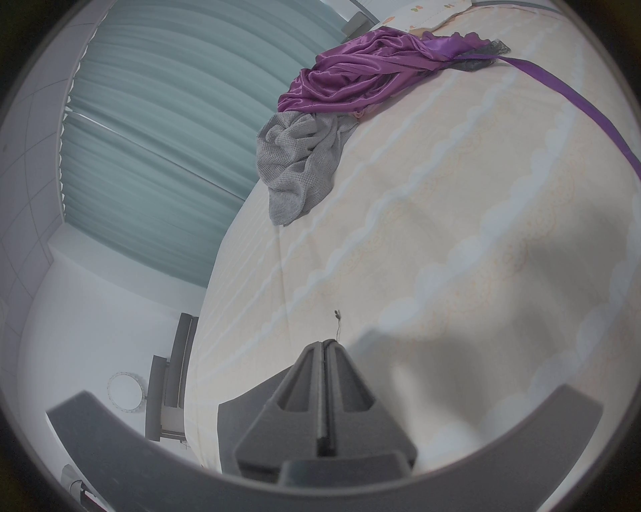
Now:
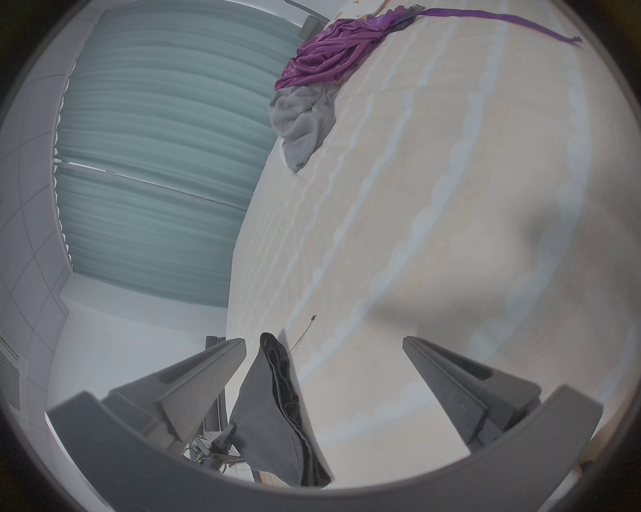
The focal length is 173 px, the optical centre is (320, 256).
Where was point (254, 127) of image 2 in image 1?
[269, 117]
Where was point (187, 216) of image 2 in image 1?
[184, 194]
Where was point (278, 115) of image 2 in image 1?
[264, 156]
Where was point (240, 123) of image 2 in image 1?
[256, 110]
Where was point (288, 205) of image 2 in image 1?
[261, 264]
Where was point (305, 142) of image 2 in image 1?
[290, 202]
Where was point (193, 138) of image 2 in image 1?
[204, 115]
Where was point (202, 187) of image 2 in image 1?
[204, 168]
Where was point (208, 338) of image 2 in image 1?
[183, 315]
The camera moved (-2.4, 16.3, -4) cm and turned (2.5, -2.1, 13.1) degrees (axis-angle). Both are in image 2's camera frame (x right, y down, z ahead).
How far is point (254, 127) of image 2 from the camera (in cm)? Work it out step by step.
Match in image 1: (269, 117)
Lens distortion: too large to triangulate
Depth by eye: about 116.3 cm
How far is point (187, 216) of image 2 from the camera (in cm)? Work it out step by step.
Match in image 1: (184, 194)
Lens distortion: too large to triangulate
Depth by eye: about 142.7 cm
